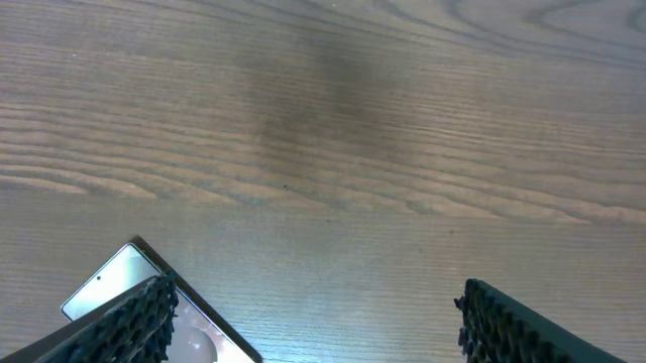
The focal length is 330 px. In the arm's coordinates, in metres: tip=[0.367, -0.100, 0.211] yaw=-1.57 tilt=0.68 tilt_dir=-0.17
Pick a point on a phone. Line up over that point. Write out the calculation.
Phone: pixel (207, 342)
Spot straight below the gripper: (291, 266)
Error right in the picture ~ -0.070 m
Error up in the picture ~ -0.064 m
Picture right, in the arm's axes = (cos(yaw), sin(yaw)) = (cos(-1.57), sin(-1.57)) = (0.001, -1.000)
Picture up, in the arm's axes = (-sin(yaw), cos(yaw)) = (1.000, 0.001)
Move = error right * picture right + error up * picture up = -0.070 * (0.001, -1.000) + (-0.064) * (1.000, 0.001) = (-0.064, 0.070) m
Target = tip + move = (0.367, -0.100) + (-0.064, 0.070) = (0.303, -0.030) m
Distance to move = sqrt((-0.064)**2 + 0.070**2) = 0.095 m
Lined up before moving (within 0.02 m)? 0.095 >= 0.02, so no
